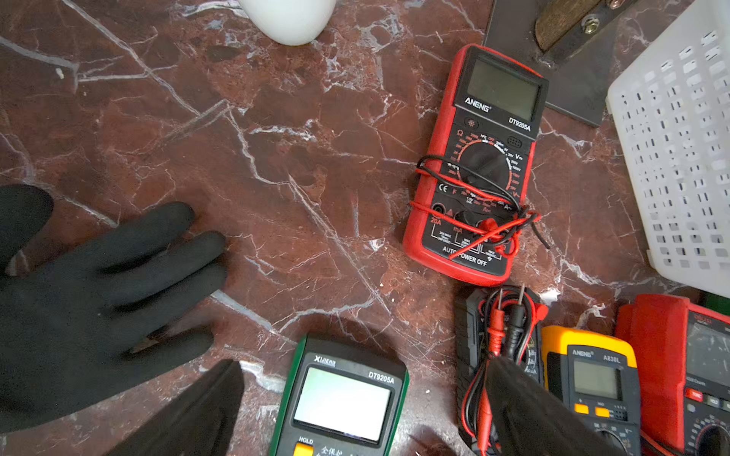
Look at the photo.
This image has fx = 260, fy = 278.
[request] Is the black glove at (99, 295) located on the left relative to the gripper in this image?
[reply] yes
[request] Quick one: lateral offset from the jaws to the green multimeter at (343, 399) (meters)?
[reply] 0.014 m to the left, roughly.
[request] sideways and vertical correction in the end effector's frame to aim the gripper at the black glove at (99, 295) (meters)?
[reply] Move the gripper 0.169 m to the left and 0.023 m down.
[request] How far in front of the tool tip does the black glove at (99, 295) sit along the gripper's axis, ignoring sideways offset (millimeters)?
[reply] That'd be 65 mm.
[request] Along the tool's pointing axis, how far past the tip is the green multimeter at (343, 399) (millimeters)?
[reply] Close to 48 mm.
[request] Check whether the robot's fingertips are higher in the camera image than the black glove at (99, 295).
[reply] No.
